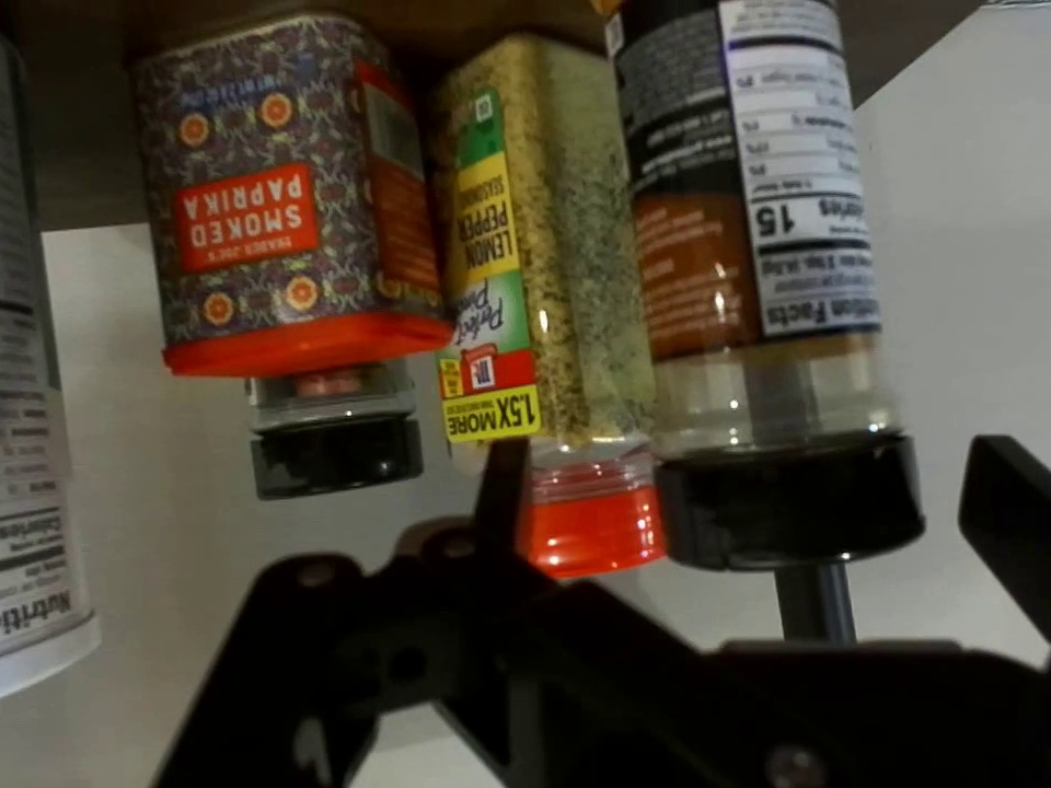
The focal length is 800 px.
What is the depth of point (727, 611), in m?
0.47
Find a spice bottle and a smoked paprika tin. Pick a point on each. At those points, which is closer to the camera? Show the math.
Spice bottle: pixel (785, 452), depth ~ 14.7 cm
Smoked paprika tin: pixel (274, 105), depth ~ 19.0 cm
Comparison: 14.7 < 19.0
Closer to the camera: spice bottle
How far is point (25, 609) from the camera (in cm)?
15.8
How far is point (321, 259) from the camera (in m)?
0.19
